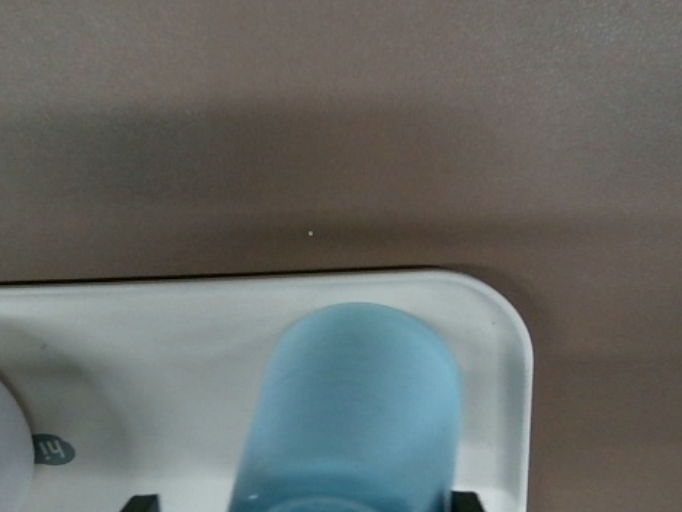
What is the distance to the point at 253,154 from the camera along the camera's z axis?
192 mm

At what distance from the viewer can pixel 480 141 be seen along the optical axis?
0.18 meters

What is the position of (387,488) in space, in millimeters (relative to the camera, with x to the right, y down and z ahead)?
(11, 53, 126)

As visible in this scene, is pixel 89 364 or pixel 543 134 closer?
pixel 543 134

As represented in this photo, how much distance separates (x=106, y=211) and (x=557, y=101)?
0.16 m

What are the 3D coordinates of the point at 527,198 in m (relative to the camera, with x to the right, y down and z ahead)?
(0.061, -0.019, 0.185)

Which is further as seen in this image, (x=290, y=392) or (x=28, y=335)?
(x=28, y=335)

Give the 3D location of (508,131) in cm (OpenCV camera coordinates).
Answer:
(5.3, -3.9, 18.0)

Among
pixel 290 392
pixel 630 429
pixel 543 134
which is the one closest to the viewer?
pixel 290 392

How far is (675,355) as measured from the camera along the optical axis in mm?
194

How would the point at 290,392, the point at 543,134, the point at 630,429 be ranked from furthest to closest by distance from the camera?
the point at 630,429 > the point at 543,134 > the point at 290,392

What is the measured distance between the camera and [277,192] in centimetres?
19.5

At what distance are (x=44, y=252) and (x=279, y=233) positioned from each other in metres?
0.09

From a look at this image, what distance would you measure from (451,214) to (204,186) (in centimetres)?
8.5

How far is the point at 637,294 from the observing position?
190 millimetres

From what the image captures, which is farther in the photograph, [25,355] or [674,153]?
[25,355]

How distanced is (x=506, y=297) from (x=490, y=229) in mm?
25

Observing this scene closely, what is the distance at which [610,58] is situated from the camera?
6.75 inches

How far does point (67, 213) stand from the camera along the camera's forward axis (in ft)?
0.67

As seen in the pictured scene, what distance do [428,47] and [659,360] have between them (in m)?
0.13

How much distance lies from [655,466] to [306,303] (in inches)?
5.73

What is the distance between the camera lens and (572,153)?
0.18 meters

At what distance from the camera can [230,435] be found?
22.2 centimetres
